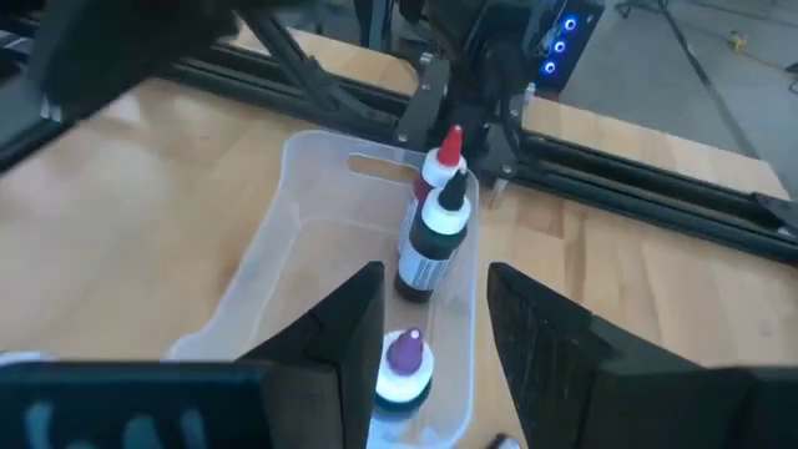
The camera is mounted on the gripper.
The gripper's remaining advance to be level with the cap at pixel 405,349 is 3.6cm.
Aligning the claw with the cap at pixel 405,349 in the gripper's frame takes 0.8cm left and 4.7cm down.
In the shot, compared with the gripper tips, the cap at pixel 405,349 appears lower.
